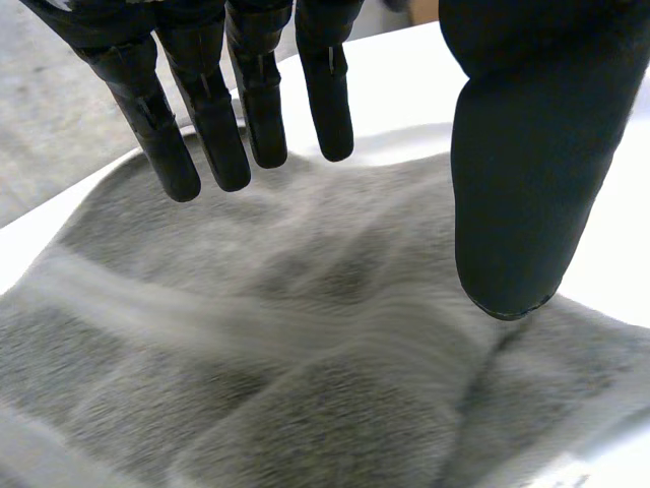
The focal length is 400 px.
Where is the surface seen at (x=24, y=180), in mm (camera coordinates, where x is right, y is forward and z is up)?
(-473, 620, 105)

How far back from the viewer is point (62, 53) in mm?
631

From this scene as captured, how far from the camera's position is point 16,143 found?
0.605m

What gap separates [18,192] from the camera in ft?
2.023

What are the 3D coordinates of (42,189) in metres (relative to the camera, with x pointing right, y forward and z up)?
(-0.458, 0.638, 0.093)

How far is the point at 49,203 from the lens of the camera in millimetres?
626

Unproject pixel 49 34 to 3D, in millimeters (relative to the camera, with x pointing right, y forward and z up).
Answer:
(-430, 615, 332)

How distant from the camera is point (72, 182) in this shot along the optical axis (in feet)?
2.193

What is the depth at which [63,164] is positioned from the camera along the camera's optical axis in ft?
2.150

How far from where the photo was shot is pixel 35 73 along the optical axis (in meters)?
0.608

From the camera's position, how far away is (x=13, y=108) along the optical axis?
59.7cm

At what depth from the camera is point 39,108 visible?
619 millimetres
